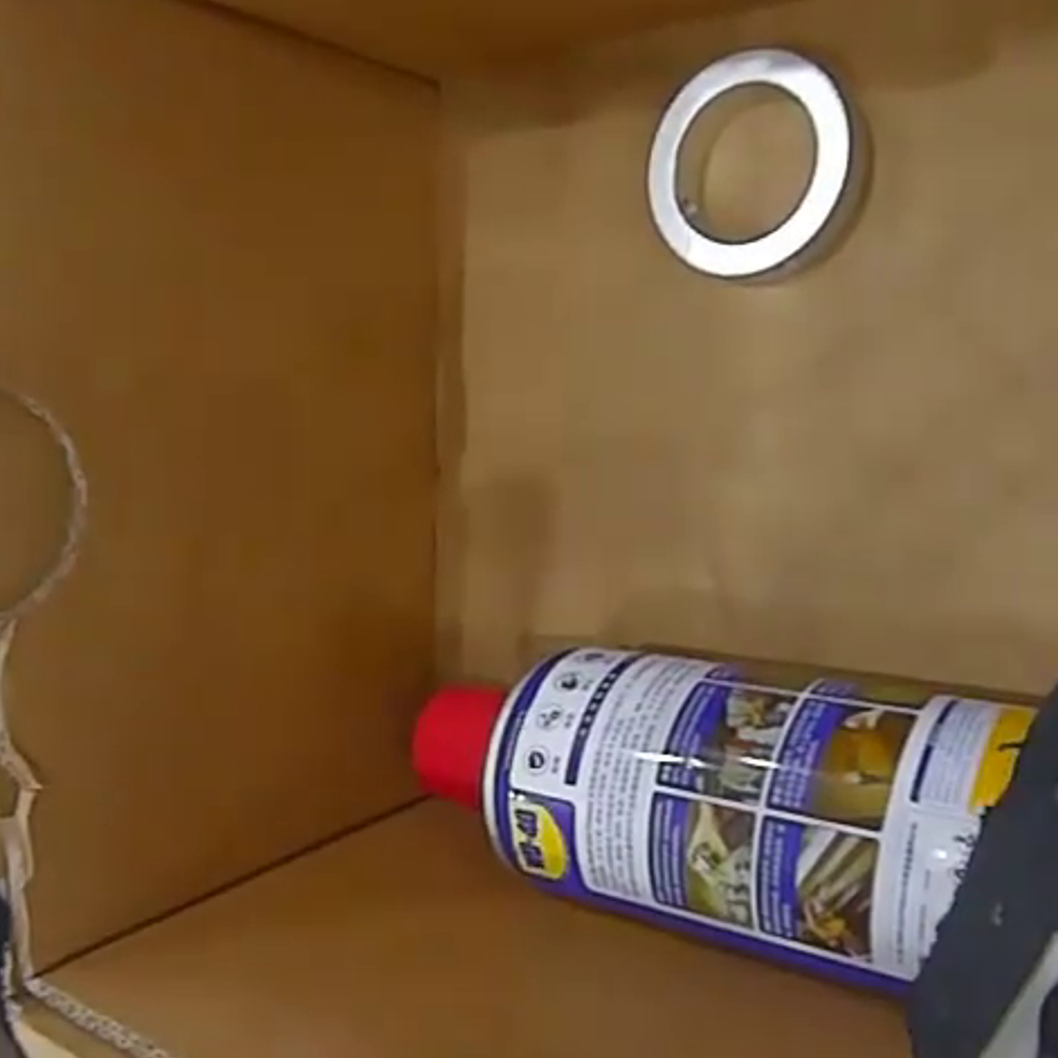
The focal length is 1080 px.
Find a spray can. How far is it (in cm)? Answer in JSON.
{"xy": [796, 818], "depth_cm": 22.4}
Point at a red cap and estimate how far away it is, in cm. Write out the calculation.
Location: (457, 719)
Edge pixels: (441, 795), (464, 685)
Size in the image = sqrt((464 - 441)^2 + (795 - 685)^2) = 112 px
True size: about 3.0 cm
Depth = focal length * true size / size in the image = 1080 * 3.0 / 112 = 28.9 cm
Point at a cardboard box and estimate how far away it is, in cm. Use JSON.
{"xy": [158, 324], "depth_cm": 24.9}
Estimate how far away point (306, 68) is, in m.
0.269
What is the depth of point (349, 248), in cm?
29.0
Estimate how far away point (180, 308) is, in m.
0.253
